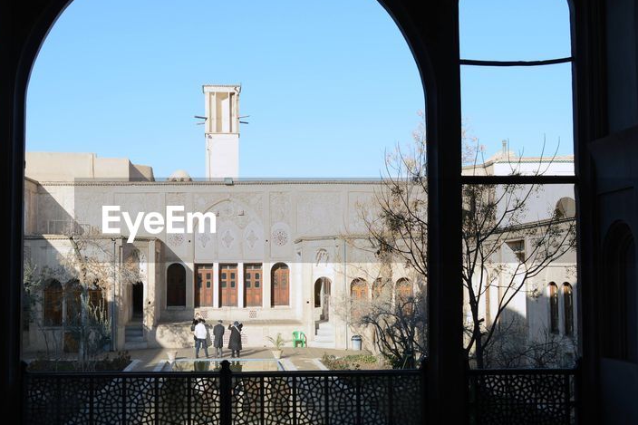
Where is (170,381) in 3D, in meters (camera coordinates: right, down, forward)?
(-1.44, 1.64, 7.49)

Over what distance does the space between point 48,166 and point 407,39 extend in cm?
3109

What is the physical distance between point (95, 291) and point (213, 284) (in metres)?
6.79

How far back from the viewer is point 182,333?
2883cm

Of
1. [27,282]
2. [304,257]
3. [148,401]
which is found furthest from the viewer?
[304,257]

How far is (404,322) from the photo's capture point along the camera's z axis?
1539cm

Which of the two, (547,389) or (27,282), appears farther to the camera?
(27,282)

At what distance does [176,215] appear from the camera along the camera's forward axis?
33.4 m

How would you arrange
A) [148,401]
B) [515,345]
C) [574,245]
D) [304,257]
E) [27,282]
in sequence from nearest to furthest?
[148,401], [574,245], [515,345], [27,282], [304,257]

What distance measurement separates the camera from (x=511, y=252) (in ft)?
51.8

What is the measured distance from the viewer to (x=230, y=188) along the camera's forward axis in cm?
3352

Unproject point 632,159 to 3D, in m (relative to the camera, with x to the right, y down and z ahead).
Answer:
(2.79, -0.47, 7.31)

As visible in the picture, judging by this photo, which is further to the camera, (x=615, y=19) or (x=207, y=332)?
(x=207, y=332)

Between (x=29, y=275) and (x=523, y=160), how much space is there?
17.2 m

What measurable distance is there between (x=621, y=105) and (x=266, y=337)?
22174 mm

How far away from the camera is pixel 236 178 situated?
35758mm

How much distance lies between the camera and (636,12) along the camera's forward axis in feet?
16.8

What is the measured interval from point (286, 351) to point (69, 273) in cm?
832

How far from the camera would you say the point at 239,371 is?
7.73 m

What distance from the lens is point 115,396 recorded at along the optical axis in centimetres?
744

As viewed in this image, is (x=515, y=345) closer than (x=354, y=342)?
Yes

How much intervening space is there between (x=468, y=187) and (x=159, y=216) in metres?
23.1

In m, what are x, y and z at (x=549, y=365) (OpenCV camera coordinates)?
(3.28, 2.19, 11.50)
